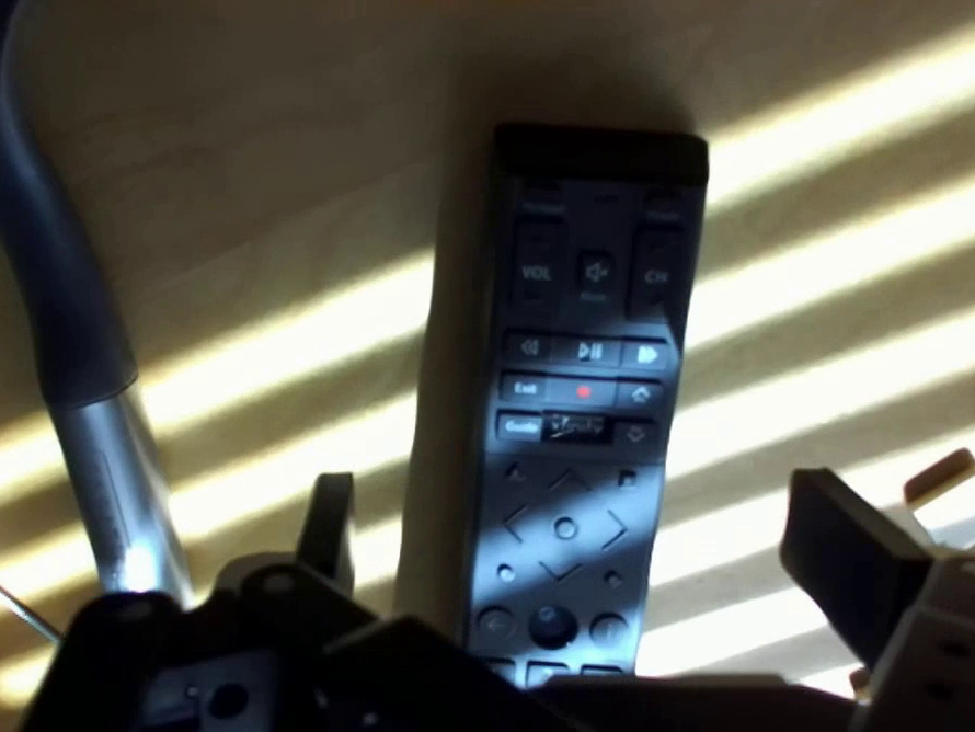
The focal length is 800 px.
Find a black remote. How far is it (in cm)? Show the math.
Pixel: (600, 190)
Opposite edges: (484, 400), (671, 416)
Size in pixels = √((671 - 484)² + (416 - 400)²) = 188 px
True size ≈ 4.1 cm
Depth = focal length × true size / size in pixels = 800 × 4.1 / 188 = 17.4 cm
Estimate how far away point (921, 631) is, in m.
0.095
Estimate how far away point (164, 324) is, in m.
0.192
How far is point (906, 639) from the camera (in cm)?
9.3
